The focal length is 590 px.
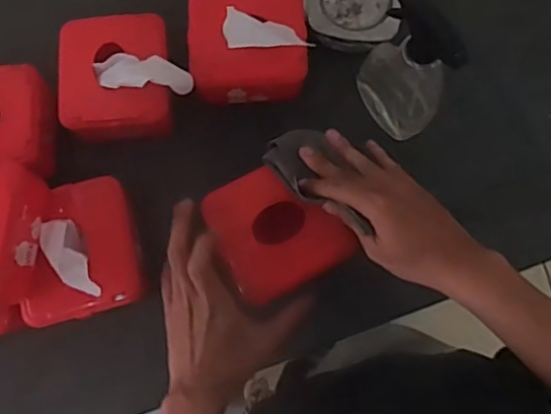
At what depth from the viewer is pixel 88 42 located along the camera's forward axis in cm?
61.1

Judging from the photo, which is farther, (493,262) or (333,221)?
(333,221)

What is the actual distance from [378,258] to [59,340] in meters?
0.379

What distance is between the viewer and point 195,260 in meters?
0.549

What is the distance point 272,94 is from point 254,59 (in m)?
0.067

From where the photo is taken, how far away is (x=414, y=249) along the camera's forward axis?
52.9 cm

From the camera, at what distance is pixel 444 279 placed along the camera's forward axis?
520 millimetres

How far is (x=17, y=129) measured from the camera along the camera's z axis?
1.926 ft

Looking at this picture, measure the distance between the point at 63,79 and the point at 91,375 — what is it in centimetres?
33.7

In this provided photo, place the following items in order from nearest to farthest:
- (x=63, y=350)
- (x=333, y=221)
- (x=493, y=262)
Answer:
(x=493, y=262)
(x=333, y=221)
(x=63, y=350)

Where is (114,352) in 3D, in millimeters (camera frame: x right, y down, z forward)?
(-189, 166, 721)

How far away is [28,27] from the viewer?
744mm

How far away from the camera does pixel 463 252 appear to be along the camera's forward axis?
1.688 ft

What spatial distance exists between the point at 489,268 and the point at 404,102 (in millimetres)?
238

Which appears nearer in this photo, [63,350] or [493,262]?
[493,262]

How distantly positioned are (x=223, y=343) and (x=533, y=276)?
105.9cm

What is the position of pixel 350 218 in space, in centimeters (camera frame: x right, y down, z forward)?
(6.7, 0.8, 55.8)

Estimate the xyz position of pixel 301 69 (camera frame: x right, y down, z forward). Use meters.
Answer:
(0.027, -0.147, 0.623)

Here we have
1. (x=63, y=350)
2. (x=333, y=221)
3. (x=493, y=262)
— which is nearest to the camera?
(x=493, y=262)

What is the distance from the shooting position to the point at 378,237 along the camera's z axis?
543 mm

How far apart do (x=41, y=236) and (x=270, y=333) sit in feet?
0.767

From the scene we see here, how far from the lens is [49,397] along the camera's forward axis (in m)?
0.675

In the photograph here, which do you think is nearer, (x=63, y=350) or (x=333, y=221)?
(x=333, y=221)
